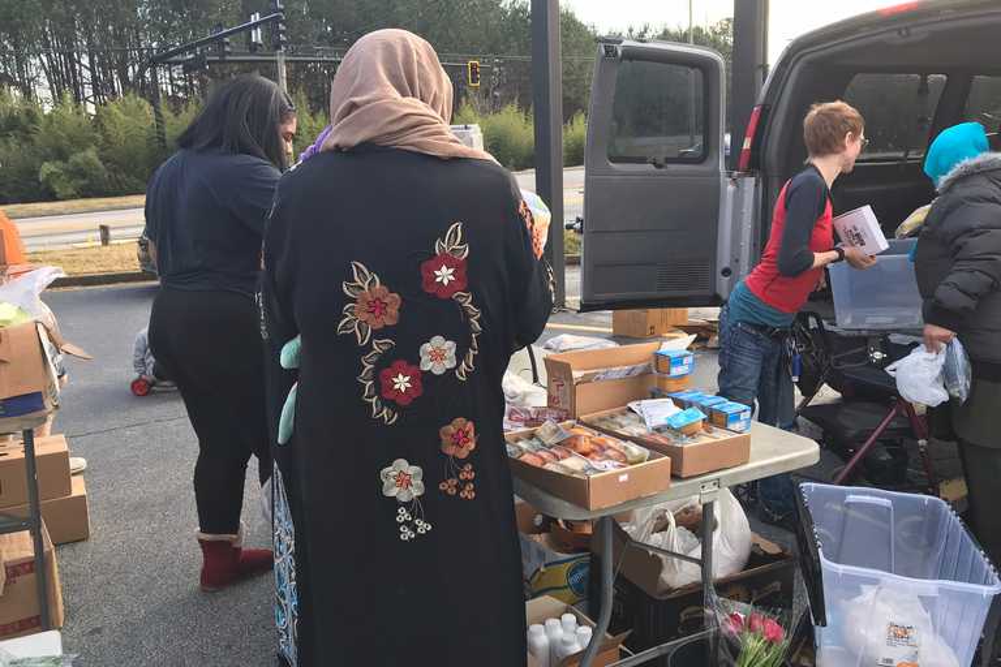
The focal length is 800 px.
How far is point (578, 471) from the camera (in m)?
1.784
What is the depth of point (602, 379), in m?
2.205
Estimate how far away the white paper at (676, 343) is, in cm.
236.0
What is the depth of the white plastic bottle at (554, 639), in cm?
223.6
